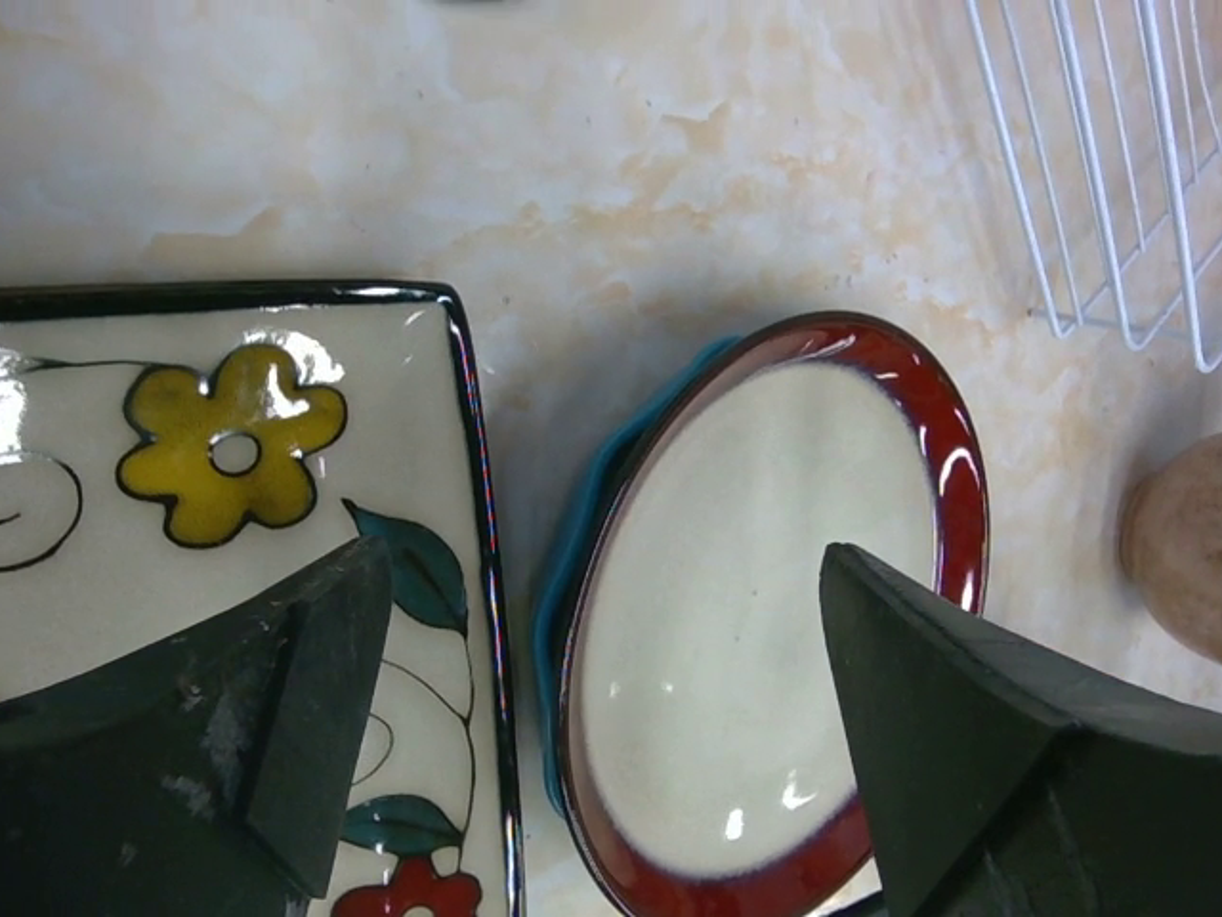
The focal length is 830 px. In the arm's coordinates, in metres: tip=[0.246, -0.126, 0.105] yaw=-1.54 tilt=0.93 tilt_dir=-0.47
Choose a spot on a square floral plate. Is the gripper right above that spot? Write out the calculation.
Square floral plate: pixel (77, 459)
Going straight down, the gripper lands at: (439, 512)
Error right in the picture ≈ -0.079 m
Error up in the picture ≈ 0.016 m
Picture right, in the arm's axes = (cos(yaw), sin(yaw)) = (cos(-1.54), sin(-1.54)) = (0.031, -1.000)
Picture up, in the arm's axes = (-sin(yaw), cos(yaw)) = (1.000, 0.031)
Move = error right × picture right + error up × picture up = -0.079 × (0.031, -1.000) + 0.016 × (1.000, 0.031) = (0.014, 0.079) m
Goal = tip + move = (0.246, -0.126) + (0.014, 0.079) = (0.260, -0.047) m
Length of the move = √(0.014² + 0.079²) = 0.080 m
Lined up (within 0.02 m)? 0.080 ≥ 0.02, so no
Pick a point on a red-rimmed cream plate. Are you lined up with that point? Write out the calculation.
Red-rimmed cream plate: pixel (808, 449)
Going straight down, the gripper lands at: (439, 512)
Error right in the picture ≈ 0.123 m
Error up in the picture ≈ 0.012 m
Picture right, in the arm's axes = (cos(yaw), sin(yaw)) = (cos(-1.54), sin(-1.54)) = (0.031, -1.000)
Picture up, in the arm's axes = (-sin(yaw), cos(yaw)) = (1.000, 0.031)
Move = error right × picture right + error up × picture up = 0.123 × (0.031, -1.000) + 0.012 × (1.000, 0.031) = (0.016, -0.123) m
Goal = tip + move = (0.246, -0.126) + (0.016, -0.123) = (0.262, -0.249) m
Length of the move = √(0.016² + (-0.123)²) = 0.124 m
Lined up (within 0.02 m)? 0.124 ≥ 0.02, so no
